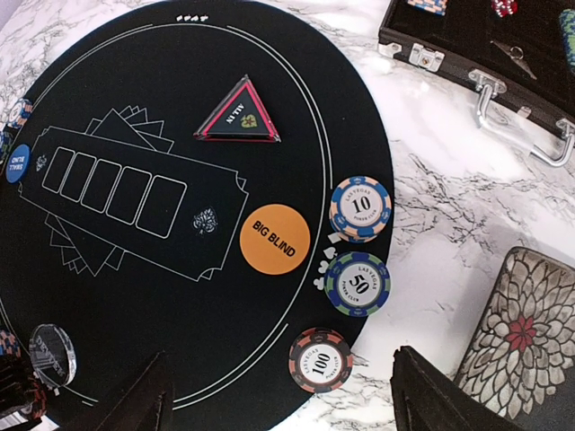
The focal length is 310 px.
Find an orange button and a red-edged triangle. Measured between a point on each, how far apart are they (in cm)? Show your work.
Orange button: at (274, 237), depth: about 21.2 cm
Red-edged triangle: at (240, 118), depth: about 23.7 cm
Offset across the image: about 9.5 cm
Depth offset = 23.7 - 21.2 = 2.5 cm
Total distance = sqrt(offset across the image^2 + depth offset^2) = sqrt(9.5^2 + 2.5^2) = 9.8 cm
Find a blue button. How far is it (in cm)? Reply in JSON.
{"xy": [19, 161], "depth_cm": 27.0}
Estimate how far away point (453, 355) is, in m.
0.18
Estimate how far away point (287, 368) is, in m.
0.19
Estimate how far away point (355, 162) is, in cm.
22.2
